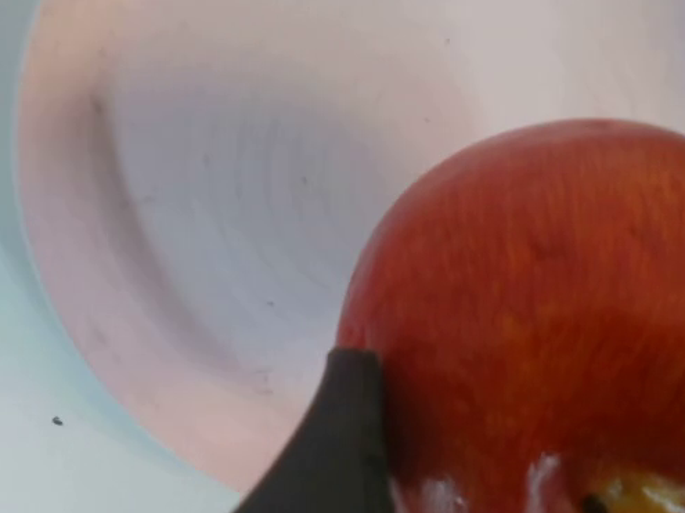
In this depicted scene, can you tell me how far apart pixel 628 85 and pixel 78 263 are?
140 millimetres

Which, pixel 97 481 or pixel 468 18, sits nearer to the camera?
pixel 468 18

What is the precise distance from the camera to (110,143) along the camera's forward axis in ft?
0.674

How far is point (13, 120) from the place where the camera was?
209 mm

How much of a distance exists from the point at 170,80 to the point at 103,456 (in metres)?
0.113

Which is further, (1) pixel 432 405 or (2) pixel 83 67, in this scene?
(2) pixel 83 67

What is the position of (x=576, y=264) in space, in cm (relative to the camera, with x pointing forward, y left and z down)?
(9.9, -2.7, 0.1)

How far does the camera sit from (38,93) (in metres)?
0.190

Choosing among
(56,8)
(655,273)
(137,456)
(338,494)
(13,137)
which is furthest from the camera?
(137,456)

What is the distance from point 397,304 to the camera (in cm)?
10.6

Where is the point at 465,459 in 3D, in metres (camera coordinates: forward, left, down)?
(0.098, -0.014, 0.024)

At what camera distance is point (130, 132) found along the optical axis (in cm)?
20.6

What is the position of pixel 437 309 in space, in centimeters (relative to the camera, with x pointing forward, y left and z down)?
(10.2, -1.2, 0.6)

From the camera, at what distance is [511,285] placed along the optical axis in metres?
0.099

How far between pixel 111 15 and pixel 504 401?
0.447 ft

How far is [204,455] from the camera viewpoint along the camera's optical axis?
0.760 feet

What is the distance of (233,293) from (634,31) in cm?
11.6

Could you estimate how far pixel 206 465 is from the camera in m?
0.232

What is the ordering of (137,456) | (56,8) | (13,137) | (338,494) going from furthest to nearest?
(137,456) > (13,137) > (56,8) > (338,494)

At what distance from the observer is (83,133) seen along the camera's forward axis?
0.202 meters

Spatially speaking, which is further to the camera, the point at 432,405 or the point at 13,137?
the point at 13,137
